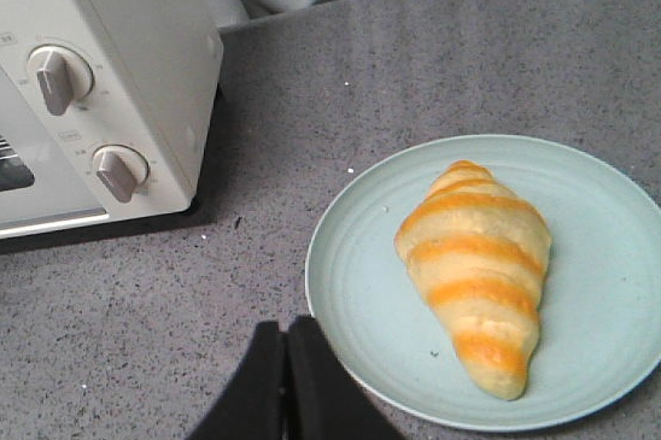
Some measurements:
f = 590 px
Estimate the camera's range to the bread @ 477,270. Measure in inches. 12.2 in
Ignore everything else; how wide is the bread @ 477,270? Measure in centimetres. 7.9 cm
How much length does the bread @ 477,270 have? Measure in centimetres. 11.4 cm
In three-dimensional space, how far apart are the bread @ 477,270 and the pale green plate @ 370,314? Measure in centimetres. 7.3 cm
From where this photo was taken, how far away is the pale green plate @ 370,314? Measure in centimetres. 35.3 cm
